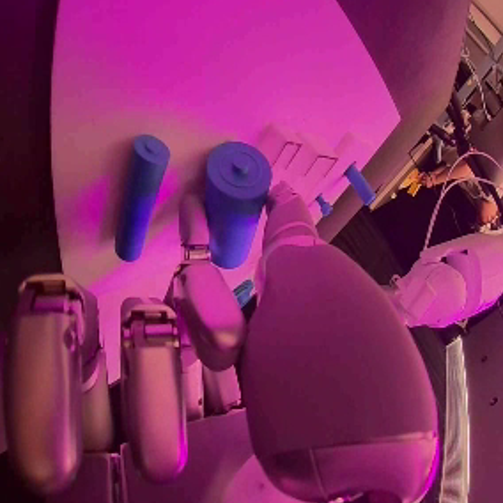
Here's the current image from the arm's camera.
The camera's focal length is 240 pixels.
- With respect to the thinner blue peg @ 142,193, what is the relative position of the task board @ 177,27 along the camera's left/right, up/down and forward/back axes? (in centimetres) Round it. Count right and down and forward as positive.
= +2, -4, -3
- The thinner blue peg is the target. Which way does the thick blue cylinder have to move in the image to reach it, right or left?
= left
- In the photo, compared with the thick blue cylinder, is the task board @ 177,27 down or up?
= up
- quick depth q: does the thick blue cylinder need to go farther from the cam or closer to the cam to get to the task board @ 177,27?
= closer
